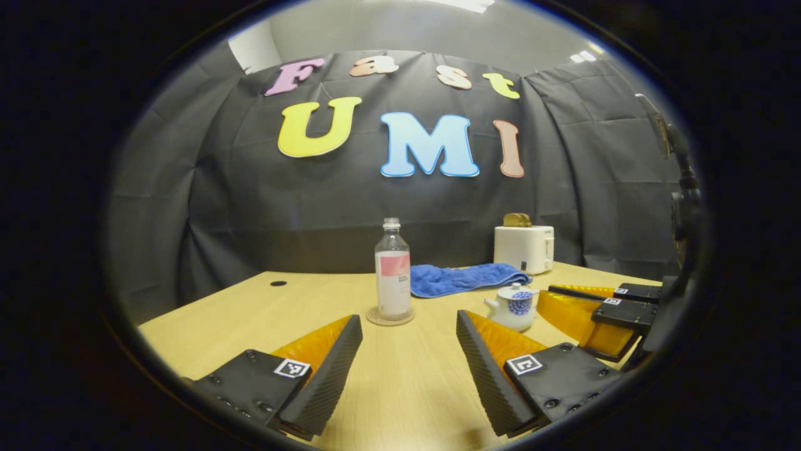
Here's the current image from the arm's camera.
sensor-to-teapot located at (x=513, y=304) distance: 25.2 cm.
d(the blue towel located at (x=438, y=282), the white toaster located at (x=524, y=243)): 31.8 cm.
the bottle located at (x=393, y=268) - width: 6.2 cm.
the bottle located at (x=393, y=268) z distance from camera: 34.2 cm.
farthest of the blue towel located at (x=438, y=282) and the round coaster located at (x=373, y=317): The blue towel.
